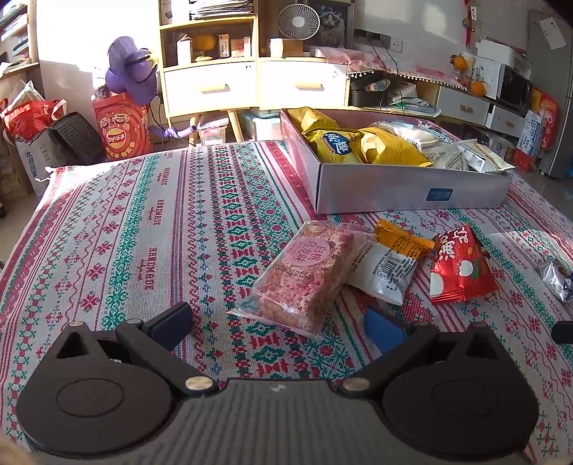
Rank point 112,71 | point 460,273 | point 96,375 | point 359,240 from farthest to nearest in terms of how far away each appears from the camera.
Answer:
point 112,71 → point 359,240 → point 460,273 → point 96,375

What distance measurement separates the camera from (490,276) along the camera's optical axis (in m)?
0.128

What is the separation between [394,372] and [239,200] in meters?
0.200

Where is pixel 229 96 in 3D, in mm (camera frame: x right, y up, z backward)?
(-193, 591, -930)

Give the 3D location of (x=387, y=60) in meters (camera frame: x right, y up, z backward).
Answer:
(0.500, 0.847, -0.932)

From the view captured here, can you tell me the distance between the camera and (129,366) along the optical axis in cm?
6.0

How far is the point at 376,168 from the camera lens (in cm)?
19.2

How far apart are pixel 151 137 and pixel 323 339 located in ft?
4.110

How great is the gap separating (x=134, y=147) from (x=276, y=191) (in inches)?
41.71

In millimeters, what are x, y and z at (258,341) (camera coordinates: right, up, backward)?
(-11, -52, -136)

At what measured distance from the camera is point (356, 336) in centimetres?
13.8

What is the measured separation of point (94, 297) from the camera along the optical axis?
15.0cm

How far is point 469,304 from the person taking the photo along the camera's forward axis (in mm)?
143

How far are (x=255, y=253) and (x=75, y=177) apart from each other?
0.948ft

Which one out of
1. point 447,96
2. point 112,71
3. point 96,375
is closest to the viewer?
point 96,375

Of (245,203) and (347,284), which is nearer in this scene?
(347,284)

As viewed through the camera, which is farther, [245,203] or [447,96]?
[447,96]

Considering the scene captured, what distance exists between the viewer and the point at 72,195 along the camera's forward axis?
249mm

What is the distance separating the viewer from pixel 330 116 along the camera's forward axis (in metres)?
0.337

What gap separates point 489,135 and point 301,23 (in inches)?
52.38

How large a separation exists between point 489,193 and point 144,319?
340mm

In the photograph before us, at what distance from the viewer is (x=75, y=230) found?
199mm

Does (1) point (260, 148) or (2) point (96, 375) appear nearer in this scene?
(2) point (96, 375)
